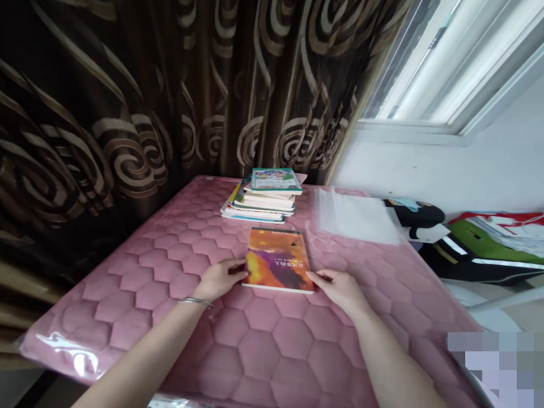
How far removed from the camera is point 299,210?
689 mm

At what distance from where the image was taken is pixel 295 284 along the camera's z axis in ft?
1.273

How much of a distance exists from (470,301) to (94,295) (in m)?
1.746

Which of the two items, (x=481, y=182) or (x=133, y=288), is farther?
(x=481, y=182)

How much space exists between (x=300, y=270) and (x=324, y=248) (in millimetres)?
132

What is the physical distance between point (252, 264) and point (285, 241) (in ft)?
0.418

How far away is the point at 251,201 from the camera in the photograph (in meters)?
0.541

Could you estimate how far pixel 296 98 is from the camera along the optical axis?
62.8cm

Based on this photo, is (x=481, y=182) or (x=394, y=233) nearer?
(x=394, y=233)

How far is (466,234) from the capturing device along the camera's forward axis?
4.149ft

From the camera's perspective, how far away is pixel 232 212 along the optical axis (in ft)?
1.912

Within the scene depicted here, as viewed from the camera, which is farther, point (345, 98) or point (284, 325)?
point (345, 98)

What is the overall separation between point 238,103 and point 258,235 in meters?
0.659

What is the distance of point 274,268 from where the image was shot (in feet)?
1.361

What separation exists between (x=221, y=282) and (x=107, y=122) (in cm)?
48.4

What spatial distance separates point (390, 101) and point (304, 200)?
118.4 centimetres

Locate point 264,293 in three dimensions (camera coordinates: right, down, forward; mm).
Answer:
(-17, 252, 379)

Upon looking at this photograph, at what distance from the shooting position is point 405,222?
1.036 m

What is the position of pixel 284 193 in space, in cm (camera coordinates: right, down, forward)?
(3.3, -4.0, 52.9)

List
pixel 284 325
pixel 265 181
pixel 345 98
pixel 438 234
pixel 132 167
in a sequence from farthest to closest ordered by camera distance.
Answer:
pixel 438 234, pixel 345 98, pixel 265 181, pixel 132 167, pixel 284 325

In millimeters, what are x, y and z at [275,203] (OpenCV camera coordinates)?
(7, -1, 540)

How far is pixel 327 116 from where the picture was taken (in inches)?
25.39

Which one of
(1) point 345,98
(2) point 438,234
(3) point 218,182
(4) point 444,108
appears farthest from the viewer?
(2) point 438,234
